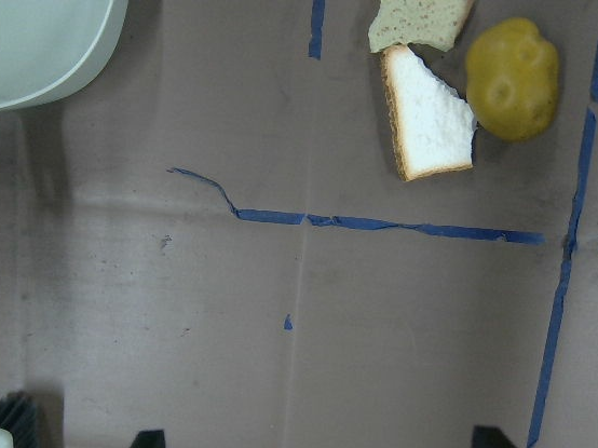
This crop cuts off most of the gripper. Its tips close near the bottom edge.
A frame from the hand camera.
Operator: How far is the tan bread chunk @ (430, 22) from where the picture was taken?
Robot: 40.2 centimeters
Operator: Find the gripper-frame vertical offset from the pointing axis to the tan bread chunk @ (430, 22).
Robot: up: 22.0 centimeters
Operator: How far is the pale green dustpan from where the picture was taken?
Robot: 42.3 centimeters
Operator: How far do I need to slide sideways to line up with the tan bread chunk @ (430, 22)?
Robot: right: 10.8 centimeters
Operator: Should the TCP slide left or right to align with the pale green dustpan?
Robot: left
